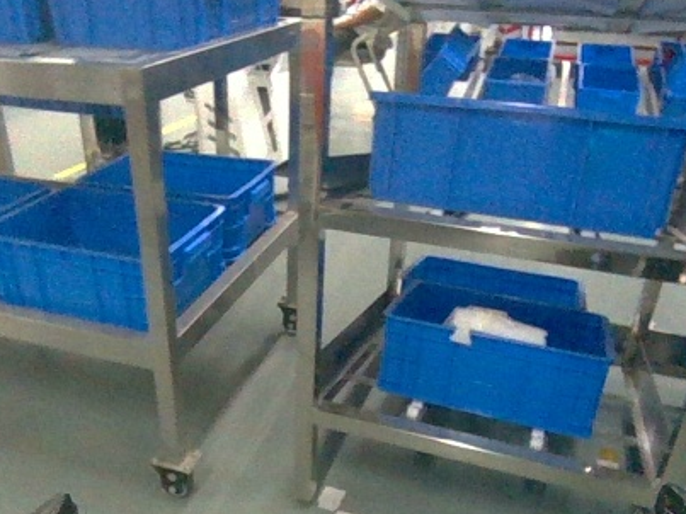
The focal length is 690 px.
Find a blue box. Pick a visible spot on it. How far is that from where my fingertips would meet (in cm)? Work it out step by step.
Where the fingertips would meet: pixel (367, 502), depth ≈ 10.0 cm
Blue box: pixel (542, 388), depth ≈ 128.5 cm
Forward = object depth - fingertip depth = 128.5 - 10.0 = 118.5 cm
Right of the fingertips ≈ 43.0 cm
Down from the fingertips ≈ 5.5 cm
Straight-line distance = √(forward² + right² + down²) = √(118.5² + 43.0² + 5.5²) = 126.2 cm
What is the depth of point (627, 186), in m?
1.019
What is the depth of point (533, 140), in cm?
104.3
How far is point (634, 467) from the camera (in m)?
1.410
